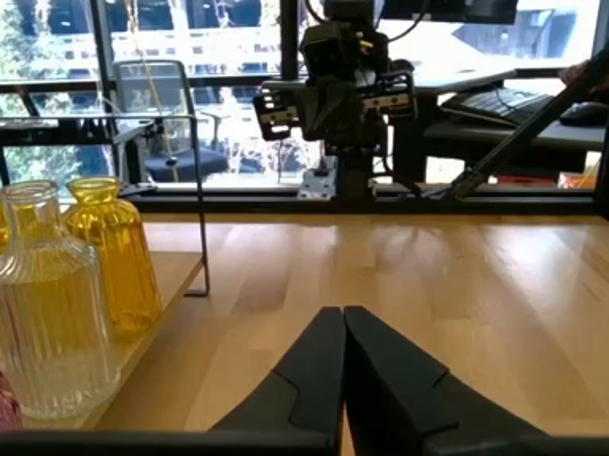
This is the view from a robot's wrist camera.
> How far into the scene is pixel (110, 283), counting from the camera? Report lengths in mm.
Roughly 340 mm from the viewpoint.
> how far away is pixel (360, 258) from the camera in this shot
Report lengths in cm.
The depth is 58.4 cm.
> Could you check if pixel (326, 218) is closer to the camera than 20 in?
no
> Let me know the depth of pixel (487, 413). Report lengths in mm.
Approximately 63 mm.
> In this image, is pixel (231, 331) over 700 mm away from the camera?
no
